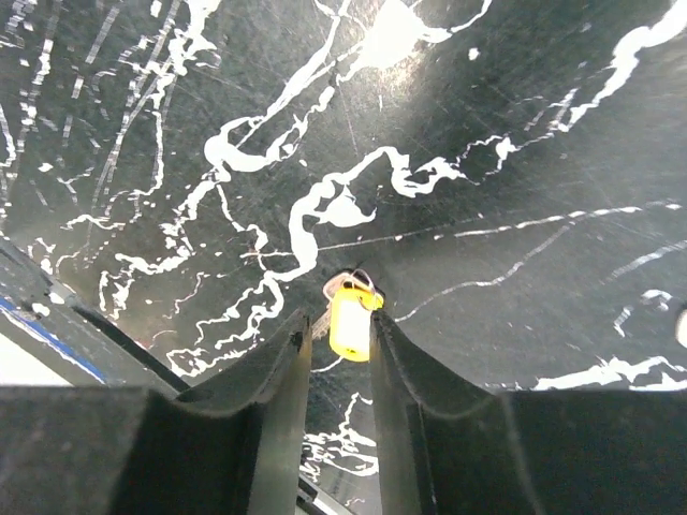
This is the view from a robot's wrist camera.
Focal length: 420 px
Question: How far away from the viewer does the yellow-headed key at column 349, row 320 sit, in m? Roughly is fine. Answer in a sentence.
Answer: The distance from the camera to the yellow-headed key at column 349, row 320 is 0.19 m.

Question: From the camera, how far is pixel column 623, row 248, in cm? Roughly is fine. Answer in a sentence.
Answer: In camera coordinates, pixel column 623, row 248 has a depth of 13 cm.

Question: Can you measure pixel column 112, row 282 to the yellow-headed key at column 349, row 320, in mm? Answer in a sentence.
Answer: As the crow flies, pixel column 112, row 282 to the yellow-headed key at column 349, row 320 is 152 mm.

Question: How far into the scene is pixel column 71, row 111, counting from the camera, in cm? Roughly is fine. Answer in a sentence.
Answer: The distance from the camera to pixel column 71, row 111 is 17 cm.

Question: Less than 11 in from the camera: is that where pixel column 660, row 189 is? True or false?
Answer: True.

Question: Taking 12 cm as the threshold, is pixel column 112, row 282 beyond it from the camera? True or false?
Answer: True.

